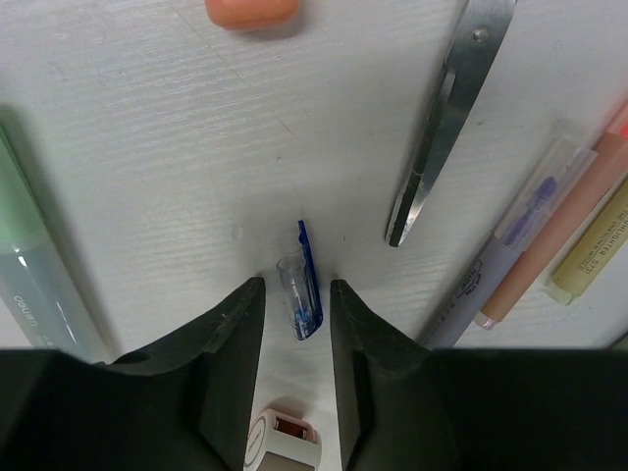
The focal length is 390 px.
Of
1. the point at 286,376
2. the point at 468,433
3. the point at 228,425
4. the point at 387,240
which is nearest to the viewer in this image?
the point at 468,433

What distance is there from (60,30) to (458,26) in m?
0.11

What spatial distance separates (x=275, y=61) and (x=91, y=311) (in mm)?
119

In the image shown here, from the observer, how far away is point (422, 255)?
0.14 m

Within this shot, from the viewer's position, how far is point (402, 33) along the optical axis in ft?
0.36

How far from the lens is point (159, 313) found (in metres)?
0.15

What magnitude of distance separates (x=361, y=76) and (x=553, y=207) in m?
0.08

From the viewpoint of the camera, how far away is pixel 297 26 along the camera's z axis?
108 mm

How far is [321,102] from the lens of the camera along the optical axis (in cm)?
11.8

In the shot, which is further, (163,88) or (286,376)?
(286,376)

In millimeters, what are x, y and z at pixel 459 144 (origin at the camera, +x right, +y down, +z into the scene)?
(49, -32, 125)

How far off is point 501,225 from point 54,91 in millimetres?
153

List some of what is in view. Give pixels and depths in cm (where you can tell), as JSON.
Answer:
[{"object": "lilac pen", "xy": [515, 235], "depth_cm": 13.3}, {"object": "orange marker", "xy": [564, 221], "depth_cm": 13.0}, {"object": "clear blue pen cap", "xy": [302, 289]}, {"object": "pale-green marker", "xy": [34, 265], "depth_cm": 12.7}]

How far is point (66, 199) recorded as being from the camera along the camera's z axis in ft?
0.43

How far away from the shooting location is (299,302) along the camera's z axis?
151 millimetres

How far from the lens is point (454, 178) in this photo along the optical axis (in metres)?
0.13

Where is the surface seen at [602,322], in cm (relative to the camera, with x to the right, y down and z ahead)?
(12.6, 3.5, 16.3)

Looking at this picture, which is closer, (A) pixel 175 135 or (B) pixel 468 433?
(B) pixel 468 433
